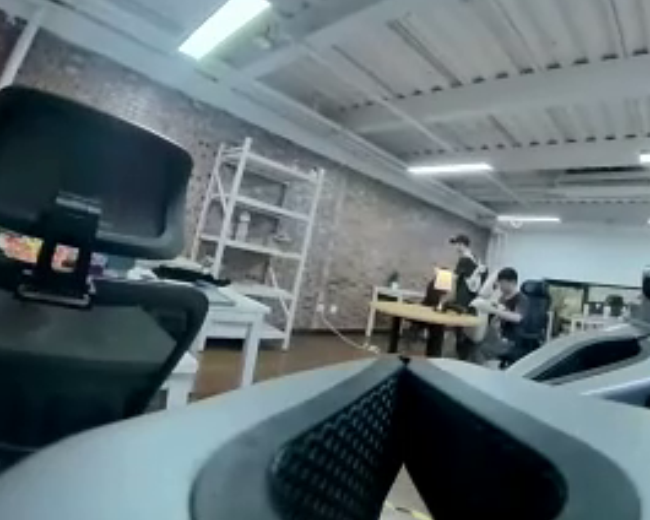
- lens-to-point 195,182 distance: 3.8 m.
- point 398,224 camera distance: 5.8 m.
- camera depth of point 533,72: 2.7 m.
- point 288,263 vs point 168,79 closest: Point 168,79.
- depth of point 138,101: 3.3 m.
